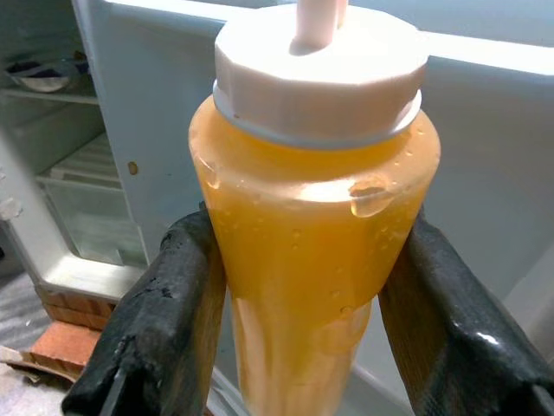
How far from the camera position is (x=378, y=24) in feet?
0.213

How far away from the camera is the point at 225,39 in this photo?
6.1cm

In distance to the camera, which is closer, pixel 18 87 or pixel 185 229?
pixel 185 229

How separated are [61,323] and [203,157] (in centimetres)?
103.5

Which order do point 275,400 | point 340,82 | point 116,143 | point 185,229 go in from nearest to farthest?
point 340,82, point 185,229, point 275,400, point 116,143

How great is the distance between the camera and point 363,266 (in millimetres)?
67

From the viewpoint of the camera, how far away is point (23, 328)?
961 millimetres

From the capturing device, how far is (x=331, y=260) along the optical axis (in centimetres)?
6.4

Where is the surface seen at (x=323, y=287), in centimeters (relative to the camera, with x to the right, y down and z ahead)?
(1.0, 1.7, 7.0)

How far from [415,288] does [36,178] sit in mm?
824

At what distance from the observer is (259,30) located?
6.3cm

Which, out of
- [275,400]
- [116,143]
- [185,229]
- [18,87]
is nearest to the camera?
[185,229]

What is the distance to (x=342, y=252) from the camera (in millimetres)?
63

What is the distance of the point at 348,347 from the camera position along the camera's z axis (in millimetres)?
95

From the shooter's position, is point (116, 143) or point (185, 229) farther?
point (116, 143)

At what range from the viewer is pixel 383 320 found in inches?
3.54

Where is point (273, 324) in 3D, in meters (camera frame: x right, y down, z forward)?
(0.000, 0.029, 0.084)

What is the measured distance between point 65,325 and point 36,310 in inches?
7.40

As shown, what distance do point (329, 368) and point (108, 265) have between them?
83.7 centimetres

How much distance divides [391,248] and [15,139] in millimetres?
796

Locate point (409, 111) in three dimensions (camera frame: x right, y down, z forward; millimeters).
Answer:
(24, -16, 61)

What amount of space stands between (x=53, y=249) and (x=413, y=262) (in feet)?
2.938

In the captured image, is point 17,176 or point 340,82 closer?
point 340,82
